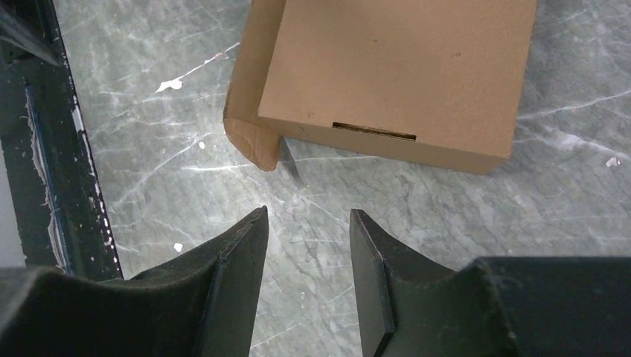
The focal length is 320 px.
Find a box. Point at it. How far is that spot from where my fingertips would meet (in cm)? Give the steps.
Where the fingertips would meet: pixel (308, 217), depth ≈ 14.9 cm
Box: pixel (384, 78), depth ≈ 23.2 cm
Ahead = object depth - fingertip depth = 23.2 - 14.9 = 8.3 cm
Right of the fingertips ≈ 5.1 cm
Down from the fingertips ≈ -8.9 cm
Straight-line distance = sqrt(ahead^2 + right^2 + down^2) = sqrt(8.3^2 + 5.1^2 + (-8.9)^2) = 13.2 cm
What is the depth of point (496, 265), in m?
0.03
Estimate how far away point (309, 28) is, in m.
0.25
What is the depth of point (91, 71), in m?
0.39
